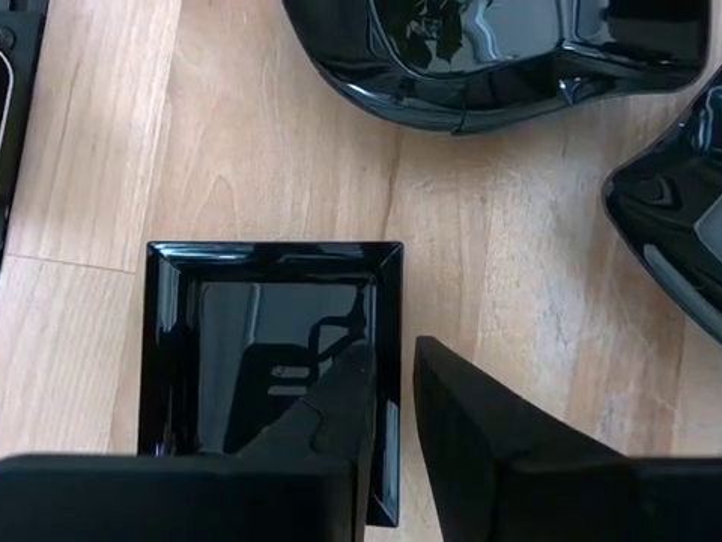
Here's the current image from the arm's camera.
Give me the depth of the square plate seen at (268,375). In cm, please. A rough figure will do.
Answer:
12 cm
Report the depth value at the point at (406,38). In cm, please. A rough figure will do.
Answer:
11 cm
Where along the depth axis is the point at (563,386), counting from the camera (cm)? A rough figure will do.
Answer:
12 cm
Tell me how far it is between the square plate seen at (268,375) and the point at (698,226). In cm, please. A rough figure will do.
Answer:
10 cm
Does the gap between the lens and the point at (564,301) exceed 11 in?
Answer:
no
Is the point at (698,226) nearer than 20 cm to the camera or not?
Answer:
yes
